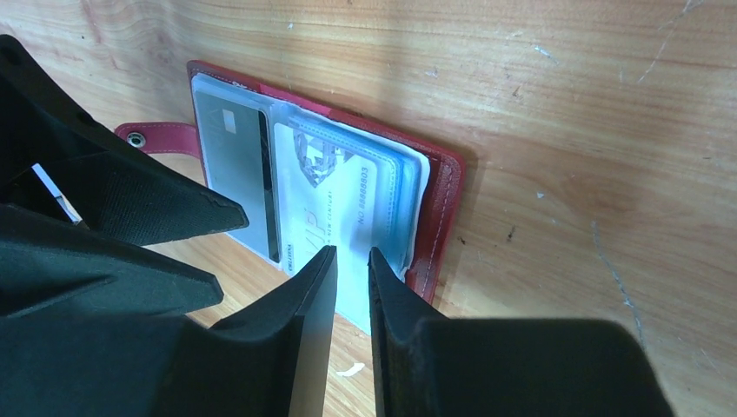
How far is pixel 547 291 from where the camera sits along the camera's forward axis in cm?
12.2

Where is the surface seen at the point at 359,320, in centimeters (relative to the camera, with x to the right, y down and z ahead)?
(-0.3, 5.2, 17.2)

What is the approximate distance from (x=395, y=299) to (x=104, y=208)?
15.5 cm

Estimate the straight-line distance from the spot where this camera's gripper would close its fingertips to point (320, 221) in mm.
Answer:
23

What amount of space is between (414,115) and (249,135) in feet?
0.28

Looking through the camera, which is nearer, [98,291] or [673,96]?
[673,96]

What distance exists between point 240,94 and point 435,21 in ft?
0.32

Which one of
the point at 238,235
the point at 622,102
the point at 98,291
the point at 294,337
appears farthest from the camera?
the point at 238,235

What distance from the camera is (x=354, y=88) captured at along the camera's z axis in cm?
13.9

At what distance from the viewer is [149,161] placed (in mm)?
170

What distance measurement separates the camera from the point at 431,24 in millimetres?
111

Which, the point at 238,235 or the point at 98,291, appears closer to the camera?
the point at 98,291

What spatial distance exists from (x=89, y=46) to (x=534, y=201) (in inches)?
12.59

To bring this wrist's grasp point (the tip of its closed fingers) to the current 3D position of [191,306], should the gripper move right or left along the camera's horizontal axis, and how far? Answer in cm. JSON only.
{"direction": "left", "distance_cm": 6.0}

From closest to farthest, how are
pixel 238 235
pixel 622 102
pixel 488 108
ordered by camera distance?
pixel 622 102 < pixel 488 108 < pixel 238 235

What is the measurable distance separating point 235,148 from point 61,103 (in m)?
0.07

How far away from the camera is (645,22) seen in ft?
0.27

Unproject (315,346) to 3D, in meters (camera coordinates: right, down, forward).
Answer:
(-0.012, 0.034, 0.089)

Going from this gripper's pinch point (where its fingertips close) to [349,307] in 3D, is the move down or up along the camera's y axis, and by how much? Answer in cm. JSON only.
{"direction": "down", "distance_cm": 2.7}

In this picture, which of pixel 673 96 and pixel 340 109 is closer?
pixel 673 96

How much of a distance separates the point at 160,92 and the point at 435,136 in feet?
0.63

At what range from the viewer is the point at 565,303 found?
0.12m

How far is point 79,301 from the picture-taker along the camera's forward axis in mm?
132

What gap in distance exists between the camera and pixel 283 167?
0.539ft

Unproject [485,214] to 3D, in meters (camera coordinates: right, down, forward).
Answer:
(0.040, 0.003, 0.125)

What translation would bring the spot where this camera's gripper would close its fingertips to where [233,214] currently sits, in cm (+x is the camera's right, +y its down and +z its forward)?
(-5.7, -1.6, 3.1)

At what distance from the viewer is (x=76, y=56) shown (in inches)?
11.60
